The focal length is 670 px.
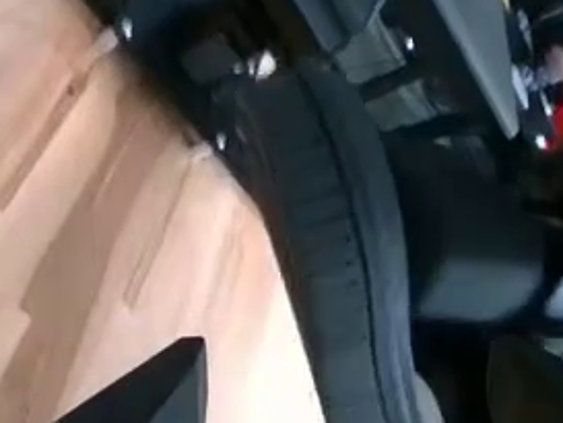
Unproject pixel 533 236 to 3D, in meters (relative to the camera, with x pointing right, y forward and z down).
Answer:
(0.069, 0.181, 0.007)

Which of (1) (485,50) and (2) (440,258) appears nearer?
(2) (440,258)

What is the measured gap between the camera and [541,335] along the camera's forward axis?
181 millimetres

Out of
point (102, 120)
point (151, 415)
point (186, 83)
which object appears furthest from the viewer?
point (186, 83)

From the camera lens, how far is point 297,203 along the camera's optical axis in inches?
6.23

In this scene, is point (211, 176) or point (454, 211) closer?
point (454, 211)

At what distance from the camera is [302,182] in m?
0.158

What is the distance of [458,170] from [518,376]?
0.098 meters

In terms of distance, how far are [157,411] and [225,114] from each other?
47.1 centimetres

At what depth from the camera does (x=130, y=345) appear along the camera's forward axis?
16.07 inches

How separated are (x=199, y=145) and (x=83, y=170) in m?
0.130

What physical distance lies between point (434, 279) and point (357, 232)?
0.95 inches

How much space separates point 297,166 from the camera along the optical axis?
159 mm

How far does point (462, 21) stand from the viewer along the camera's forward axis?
0.921 m

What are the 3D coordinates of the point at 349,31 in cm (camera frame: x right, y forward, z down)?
(4.5, 44.8, -11.8)

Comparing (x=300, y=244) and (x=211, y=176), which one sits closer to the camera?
(x=300, y=244)

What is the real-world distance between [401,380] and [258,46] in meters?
0.358

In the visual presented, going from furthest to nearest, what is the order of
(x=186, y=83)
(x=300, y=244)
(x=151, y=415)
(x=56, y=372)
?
(x=186, y=83) → (x=56, y=372) → (x=300, y=244) → (x=151, y=415)

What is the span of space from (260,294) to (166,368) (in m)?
0.453

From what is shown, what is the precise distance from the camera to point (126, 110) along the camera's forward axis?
0.478 meters

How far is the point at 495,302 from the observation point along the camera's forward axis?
0.172 m

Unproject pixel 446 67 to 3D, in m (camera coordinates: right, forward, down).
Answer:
(0.221, 0.899, -0.192)

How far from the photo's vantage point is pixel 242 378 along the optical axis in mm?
489
